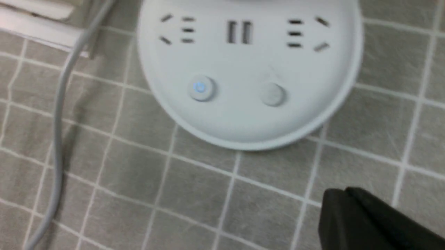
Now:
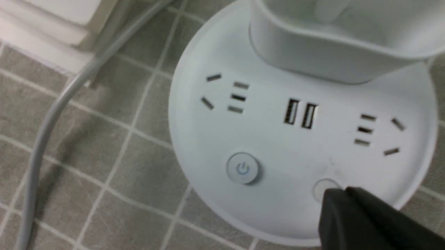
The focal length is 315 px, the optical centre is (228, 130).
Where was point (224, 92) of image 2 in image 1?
[176, 28]
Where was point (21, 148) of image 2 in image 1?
[47, 116]
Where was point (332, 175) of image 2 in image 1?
[274, 79]
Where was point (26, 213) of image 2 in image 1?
[56, 165]
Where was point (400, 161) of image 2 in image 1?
[332, 54]
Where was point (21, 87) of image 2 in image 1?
[42, 69]
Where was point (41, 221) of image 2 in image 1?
[69, 171]
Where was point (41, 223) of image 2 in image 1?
[69, 173]
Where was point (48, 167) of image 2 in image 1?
[68, 128]
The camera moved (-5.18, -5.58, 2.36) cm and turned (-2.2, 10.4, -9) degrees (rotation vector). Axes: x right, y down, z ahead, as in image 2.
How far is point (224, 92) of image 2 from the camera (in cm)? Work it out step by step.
Same point in image 1: (176, 28)
Lens distortion: small
Corrected for the turn = (176, 28) rotated by (2.2, -10.4, 9) degrees = (133, -2)
Disparity in y = -2 - 92 = -94 px
Pixels from centre = -2 - 130 = -132 px
Depth = (focal length · move down - pixels from centre · move ahead) / disparity = (315 · (-5.58) - (-132) · 2.36) / (-94) = (-1757.7 - (-311.52)) / (-94) = -1446.18 / (-94) = 15.4 cm
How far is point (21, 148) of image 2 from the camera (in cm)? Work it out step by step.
Same point in image 1: (47, 116)
Lens distortion: small
Corrected for the turn = (47, 116) rotated by (2.2, -10.4, 9) degrees = (-33, 64)
Disparity in y = 64 - 148 = -84 px
Pixels from centre = 64 - 130 = -66 px
Depth = (focal length · move down - pixels from centre · move ahead) / disparity = (315 · (-5.58) - (-66) · 2.36) / (-84) = (-1757.7 - (-155.76)) / (-84) = -1601.94 / (-84) = 19.1 cm
